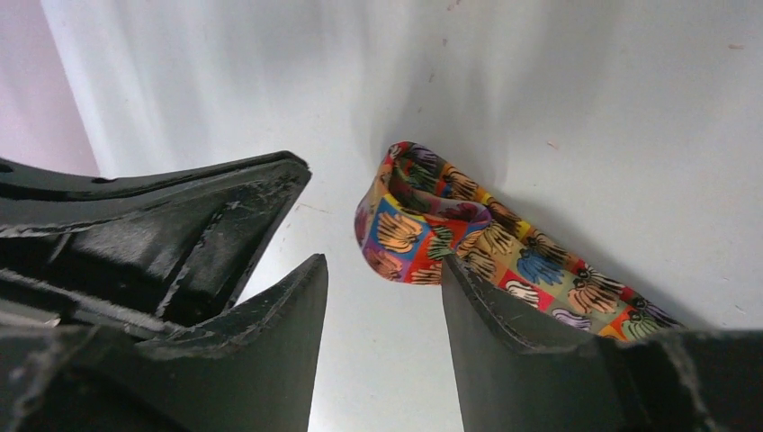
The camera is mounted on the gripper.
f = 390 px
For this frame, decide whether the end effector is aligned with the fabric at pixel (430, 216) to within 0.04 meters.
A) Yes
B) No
A) Yes
